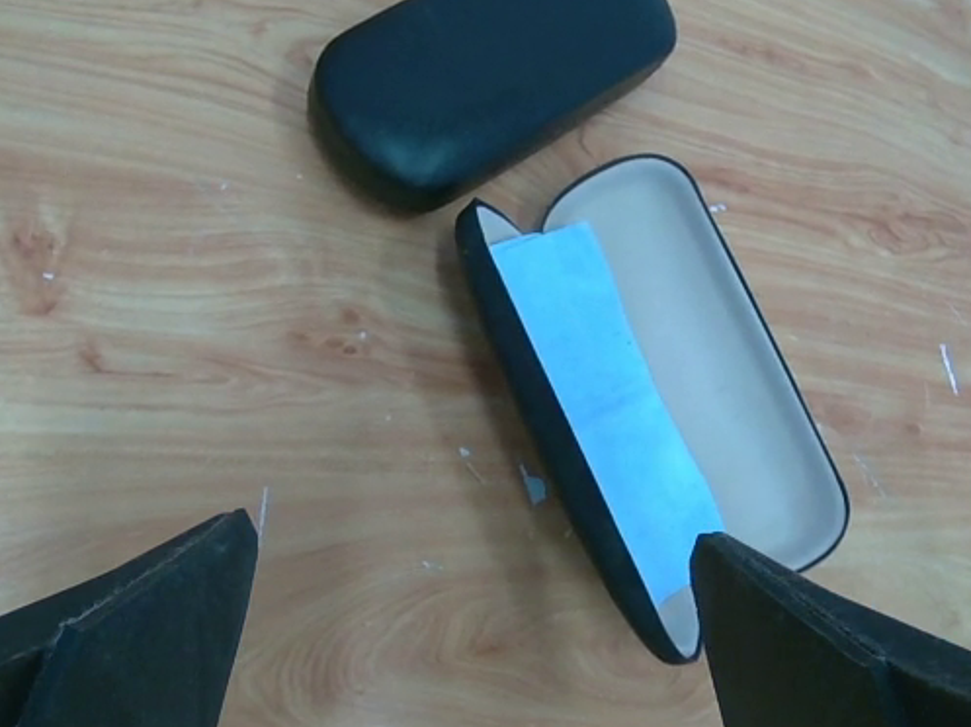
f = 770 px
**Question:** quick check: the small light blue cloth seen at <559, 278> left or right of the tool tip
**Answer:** Right

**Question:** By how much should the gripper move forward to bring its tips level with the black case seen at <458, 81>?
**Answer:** 167 mm

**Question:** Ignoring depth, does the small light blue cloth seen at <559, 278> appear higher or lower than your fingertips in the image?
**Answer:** Higher

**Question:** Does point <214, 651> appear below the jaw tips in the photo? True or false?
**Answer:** True

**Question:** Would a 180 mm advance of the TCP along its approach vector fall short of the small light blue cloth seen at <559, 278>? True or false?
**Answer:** False

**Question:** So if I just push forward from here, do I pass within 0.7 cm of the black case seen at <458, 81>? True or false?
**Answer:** False

